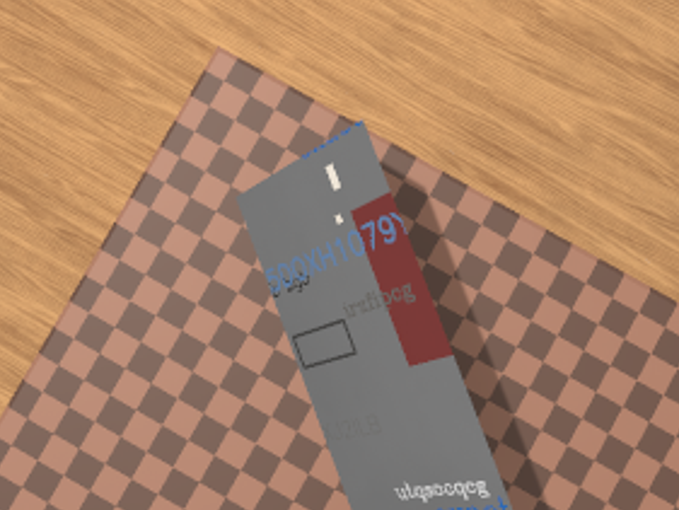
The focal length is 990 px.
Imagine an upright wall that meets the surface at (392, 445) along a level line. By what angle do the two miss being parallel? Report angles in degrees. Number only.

37

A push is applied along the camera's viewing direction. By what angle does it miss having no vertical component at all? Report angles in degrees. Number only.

88

